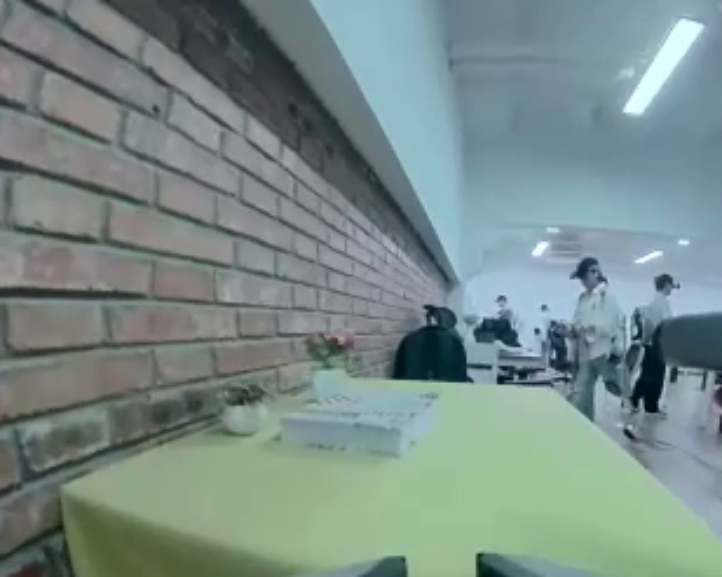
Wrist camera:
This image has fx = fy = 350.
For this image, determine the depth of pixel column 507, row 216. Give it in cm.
The camera is 372.1 cm from pixel column 507, row 216.

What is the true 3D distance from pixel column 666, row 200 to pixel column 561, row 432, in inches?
About 165.5 in.

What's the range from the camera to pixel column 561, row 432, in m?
Looks like 0.441 m.

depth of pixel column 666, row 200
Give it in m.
3.102 m or so.

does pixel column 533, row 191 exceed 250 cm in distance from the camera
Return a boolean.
true

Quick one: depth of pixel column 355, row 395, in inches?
Maybe 23.0 in.

